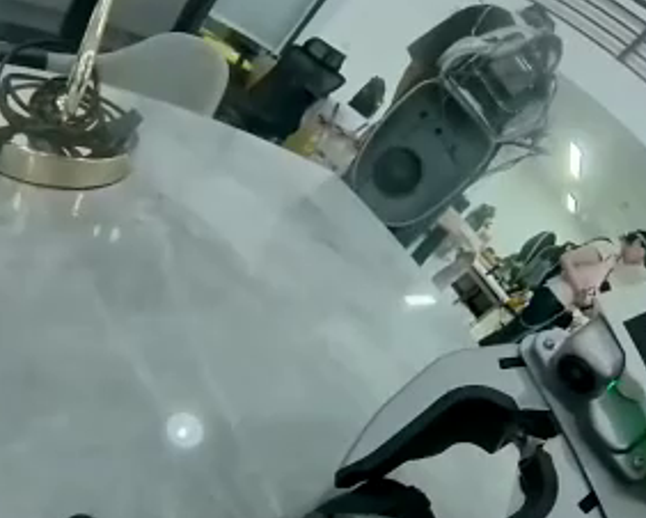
closest to lens, the surface at column 184, row 459 or the surface at column 179, row 292: the surface at column 184, row 459
distance from camera to the surface at column 163, row 97: 72.3 centimetres
depth reading for the surface at column 170, row 58: 72.9 centimetres
the surface at column 134, row 473 z-depth: 12.3 centimetres
